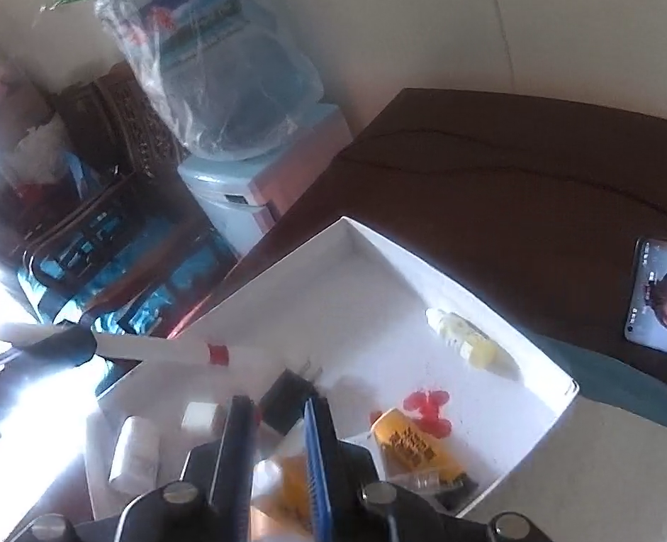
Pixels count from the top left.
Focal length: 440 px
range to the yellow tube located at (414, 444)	25.3 centimeters
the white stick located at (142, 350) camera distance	20.1 centimeters
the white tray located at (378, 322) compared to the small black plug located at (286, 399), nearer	the small black plug
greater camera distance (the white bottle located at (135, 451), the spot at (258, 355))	the spot at (258, 355)
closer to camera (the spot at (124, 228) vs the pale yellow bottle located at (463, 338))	the pale yellow bottle located at (463, 338)
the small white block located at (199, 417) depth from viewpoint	30.3 centimeters
